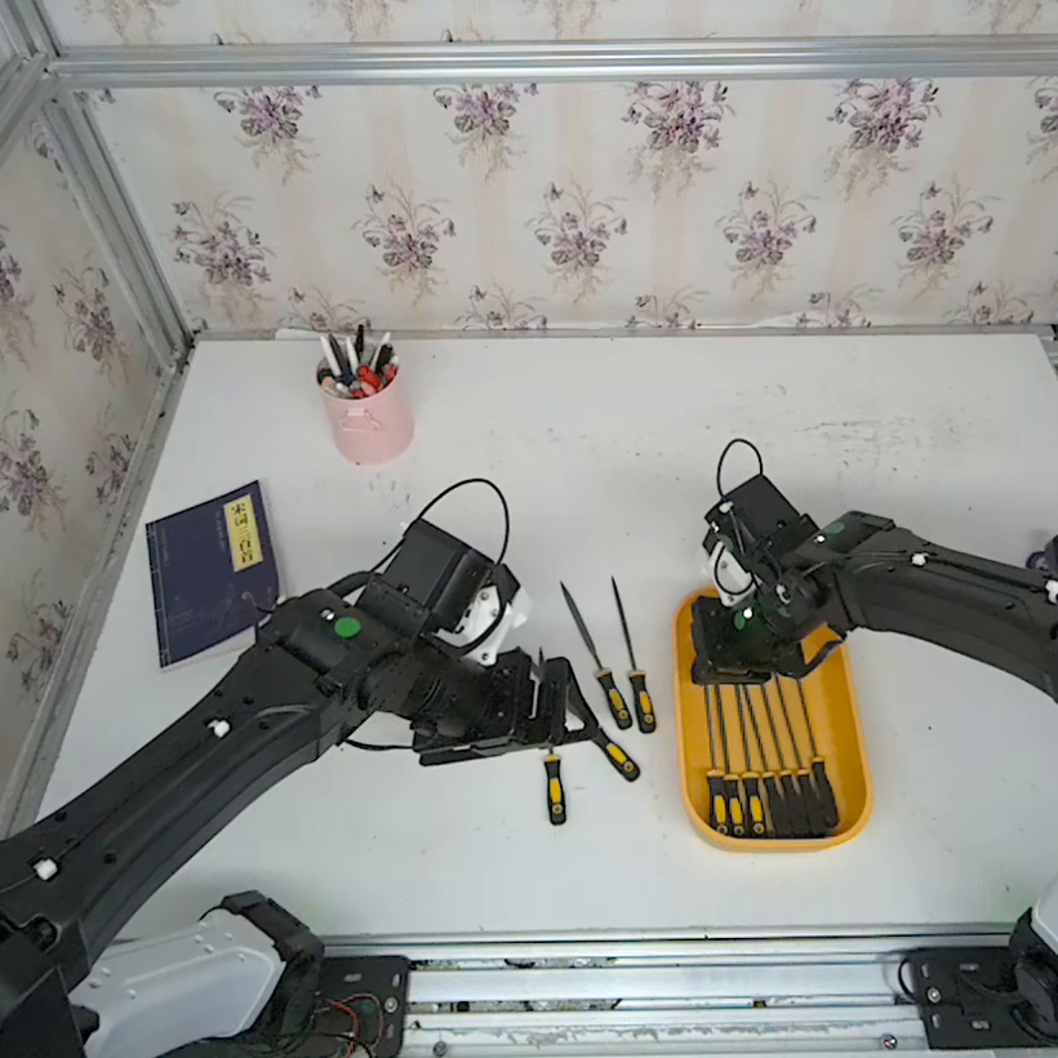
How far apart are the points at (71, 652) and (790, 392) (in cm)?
86.9
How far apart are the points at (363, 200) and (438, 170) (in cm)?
10.2
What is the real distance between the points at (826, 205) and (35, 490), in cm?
93.2
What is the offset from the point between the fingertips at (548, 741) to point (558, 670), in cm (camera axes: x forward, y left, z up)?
-6.6, -1.0, 7.5
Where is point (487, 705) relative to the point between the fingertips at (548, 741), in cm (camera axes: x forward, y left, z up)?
-8.0, 4.1, 5.3
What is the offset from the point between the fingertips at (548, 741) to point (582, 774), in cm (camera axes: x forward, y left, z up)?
10.3, -2.6, -6.6
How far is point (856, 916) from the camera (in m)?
0.793
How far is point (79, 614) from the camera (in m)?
1.028
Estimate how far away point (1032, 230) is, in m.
1.162
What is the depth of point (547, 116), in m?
1.045
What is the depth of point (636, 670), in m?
0.932
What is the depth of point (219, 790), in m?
0.484
